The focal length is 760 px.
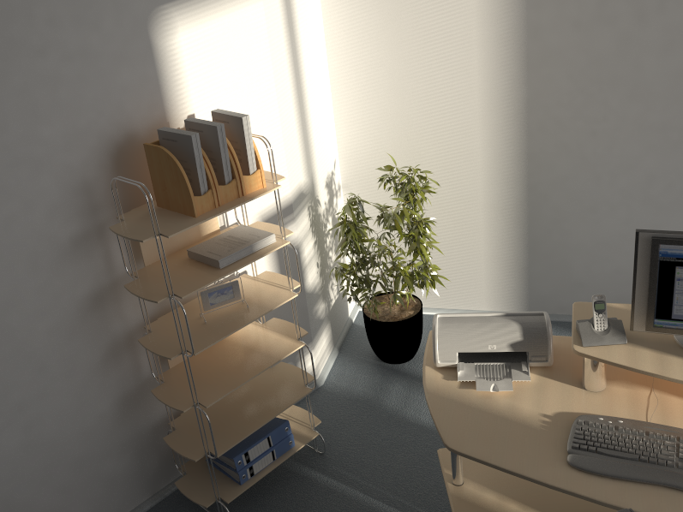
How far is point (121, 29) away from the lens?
2803mm

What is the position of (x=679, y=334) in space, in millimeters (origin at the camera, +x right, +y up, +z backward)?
(1119, -259, -2564)

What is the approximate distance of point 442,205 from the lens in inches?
171

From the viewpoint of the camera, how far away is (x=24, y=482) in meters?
2.95

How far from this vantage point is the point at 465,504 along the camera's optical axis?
2.88 metres

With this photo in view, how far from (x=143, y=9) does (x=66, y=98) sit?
1.52 ft

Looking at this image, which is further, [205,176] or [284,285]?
[284,285]

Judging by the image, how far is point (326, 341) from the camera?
4.27 metres

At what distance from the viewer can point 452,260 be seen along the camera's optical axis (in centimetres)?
449

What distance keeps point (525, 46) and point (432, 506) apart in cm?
226

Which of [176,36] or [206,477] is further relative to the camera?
[206,477]

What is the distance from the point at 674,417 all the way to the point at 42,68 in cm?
244

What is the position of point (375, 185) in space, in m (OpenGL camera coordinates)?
(0.20, 0.41, -4.40)

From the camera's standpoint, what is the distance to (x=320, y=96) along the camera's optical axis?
4.03m

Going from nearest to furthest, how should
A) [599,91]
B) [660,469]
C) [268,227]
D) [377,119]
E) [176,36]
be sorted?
[660,469] → [176,36] → [268,227] → [599,91] → [377,119]

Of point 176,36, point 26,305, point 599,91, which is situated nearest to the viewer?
point 26,305

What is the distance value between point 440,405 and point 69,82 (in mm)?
1758

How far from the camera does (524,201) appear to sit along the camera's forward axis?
165 inches

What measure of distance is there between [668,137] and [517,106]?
0.75m

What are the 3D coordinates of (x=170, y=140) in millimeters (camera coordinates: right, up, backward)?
(-639, 432, -2818)

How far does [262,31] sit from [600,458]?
218cm

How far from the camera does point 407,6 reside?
12.8ft

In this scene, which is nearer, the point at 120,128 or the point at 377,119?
the point at 120,128
